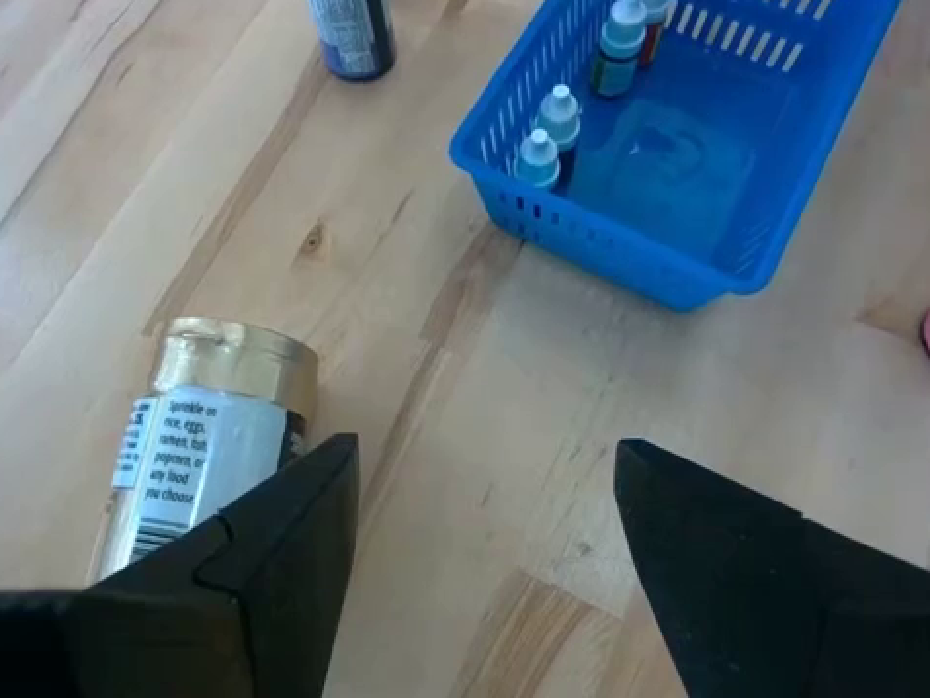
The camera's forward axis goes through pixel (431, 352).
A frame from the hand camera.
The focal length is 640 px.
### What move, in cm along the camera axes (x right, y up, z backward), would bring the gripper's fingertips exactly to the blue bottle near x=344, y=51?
-4.9, 15.4, -17.4

